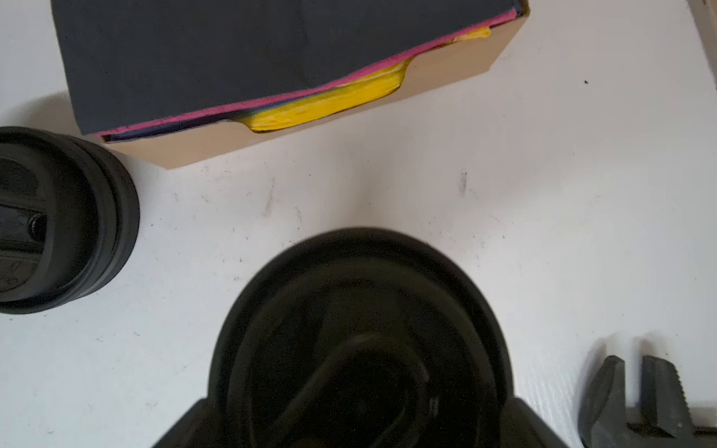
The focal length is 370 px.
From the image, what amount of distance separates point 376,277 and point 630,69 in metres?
0.231

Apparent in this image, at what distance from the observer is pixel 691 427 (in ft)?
0.669

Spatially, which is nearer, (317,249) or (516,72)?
(317,249)

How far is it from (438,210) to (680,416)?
0.165 m

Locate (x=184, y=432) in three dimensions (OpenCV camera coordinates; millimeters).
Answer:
(-36, 40, 78)

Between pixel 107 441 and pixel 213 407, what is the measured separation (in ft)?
0.607

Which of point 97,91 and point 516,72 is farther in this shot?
point 516,72

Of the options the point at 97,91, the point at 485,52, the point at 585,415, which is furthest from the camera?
the point at 585,415

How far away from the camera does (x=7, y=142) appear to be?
0.581 feet

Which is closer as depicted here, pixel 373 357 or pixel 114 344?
pixel 373 357

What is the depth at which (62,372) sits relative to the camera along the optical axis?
217 millimetres

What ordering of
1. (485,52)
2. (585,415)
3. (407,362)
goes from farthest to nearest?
(585,415), (485,52), (407,362)

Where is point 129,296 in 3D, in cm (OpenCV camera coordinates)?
(-13.3, 3.9, 21.8)

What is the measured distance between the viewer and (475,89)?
0.225 m

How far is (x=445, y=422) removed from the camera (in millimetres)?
97

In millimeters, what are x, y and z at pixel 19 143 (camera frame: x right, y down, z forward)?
(-165, -37, 179)

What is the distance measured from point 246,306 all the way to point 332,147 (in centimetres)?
13.7

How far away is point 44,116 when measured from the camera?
22.1 centimetres

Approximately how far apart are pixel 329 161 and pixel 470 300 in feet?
0.460

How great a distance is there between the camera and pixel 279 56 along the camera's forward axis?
169mm

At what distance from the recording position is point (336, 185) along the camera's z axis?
0.728 feet

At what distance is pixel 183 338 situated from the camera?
8.58 inches

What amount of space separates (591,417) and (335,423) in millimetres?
182
